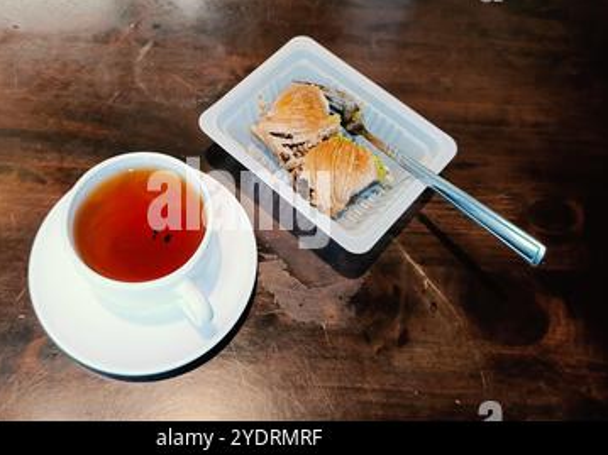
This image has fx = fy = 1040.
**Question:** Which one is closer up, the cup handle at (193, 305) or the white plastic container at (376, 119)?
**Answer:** The cup handle

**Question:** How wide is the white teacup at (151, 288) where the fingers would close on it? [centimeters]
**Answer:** Approximately 9 centimeters

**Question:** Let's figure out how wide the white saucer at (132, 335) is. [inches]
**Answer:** Approximately 5 inches

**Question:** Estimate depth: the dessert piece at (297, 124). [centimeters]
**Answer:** Approximately 73 centimeters

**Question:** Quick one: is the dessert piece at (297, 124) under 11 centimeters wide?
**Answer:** Yes

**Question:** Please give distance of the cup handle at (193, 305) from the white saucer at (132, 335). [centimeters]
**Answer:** Approximately 5 centimeters

